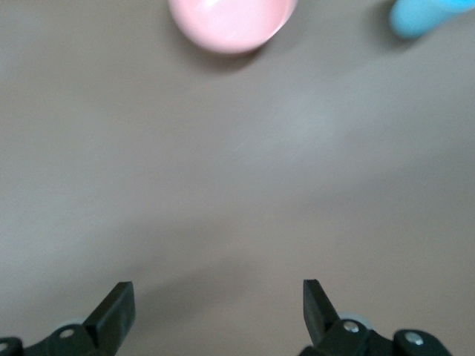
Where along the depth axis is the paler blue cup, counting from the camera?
around 32.8 cm
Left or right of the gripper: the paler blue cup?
right
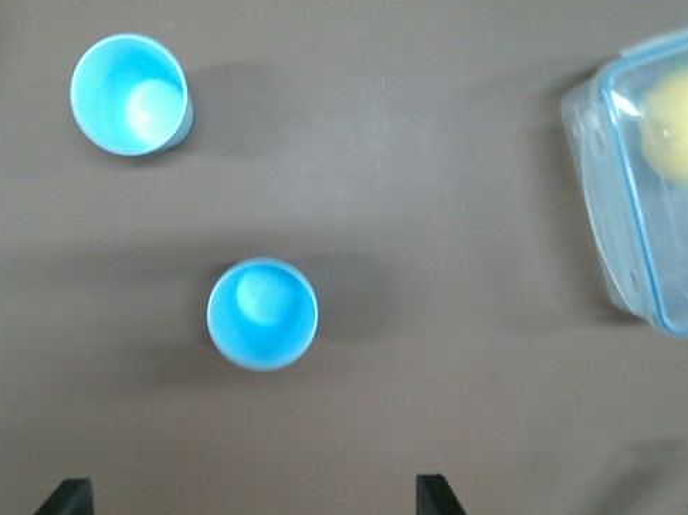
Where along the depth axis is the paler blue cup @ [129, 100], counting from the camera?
around 42.9 cm
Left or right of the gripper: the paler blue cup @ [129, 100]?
left
